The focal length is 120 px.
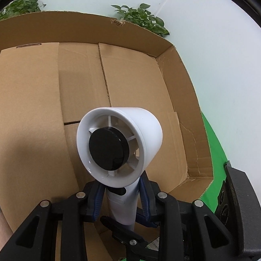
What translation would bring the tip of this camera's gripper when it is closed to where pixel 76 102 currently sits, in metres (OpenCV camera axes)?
(-0.060, -0.081, 0.020)

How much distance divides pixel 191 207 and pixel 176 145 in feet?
0.625

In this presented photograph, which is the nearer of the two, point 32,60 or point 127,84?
point 32,60

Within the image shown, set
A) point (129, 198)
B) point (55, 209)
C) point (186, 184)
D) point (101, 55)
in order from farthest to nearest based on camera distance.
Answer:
point (186, 184)
point (101, 55)
point (129, 198)
point (55, 209)

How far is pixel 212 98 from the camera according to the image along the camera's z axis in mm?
558

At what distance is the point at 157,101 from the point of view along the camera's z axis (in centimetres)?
24.0

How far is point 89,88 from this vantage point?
0.162 meters

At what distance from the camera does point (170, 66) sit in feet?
0.868

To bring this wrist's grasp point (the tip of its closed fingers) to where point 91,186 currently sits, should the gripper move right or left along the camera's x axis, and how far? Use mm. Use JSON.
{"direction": "left", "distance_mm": 20}

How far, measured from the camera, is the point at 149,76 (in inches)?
9.68

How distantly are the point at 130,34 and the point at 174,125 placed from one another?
0.214 metres

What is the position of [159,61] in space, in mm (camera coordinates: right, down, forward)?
(78, -184, 284)

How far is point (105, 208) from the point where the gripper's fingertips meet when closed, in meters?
0.062

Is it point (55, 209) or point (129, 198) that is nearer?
point (55, 209)

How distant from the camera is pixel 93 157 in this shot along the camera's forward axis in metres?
0.081

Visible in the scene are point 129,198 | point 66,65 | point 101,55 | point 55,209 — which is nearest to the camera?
point 55,209

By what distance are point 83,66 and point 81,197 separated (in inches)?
7.05

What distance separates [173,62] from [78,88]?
0.230 meters

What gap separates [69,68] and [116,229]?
0.708ft

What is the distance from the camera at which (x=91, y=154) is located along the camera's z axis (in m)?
0.080

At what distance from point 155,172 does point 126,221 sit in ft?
0.375

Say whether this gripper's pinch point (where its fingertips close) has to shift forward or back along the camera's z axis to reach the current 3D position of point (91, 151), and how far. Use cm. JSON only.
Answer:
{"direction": "back", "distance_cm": 4.8}

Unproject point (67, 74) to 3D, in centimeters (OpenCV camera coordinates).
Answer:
(-8.9, -8.2, 14.6)

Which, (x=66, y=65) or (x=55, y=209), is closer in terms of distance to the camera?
(x=55, y=209)

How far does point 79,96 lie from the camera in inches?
5.94

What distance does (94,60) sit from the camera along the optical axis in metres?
0.178

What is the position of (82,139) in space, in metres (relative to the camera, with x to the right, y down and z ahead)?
(-0.034, 0.006, 0.082)
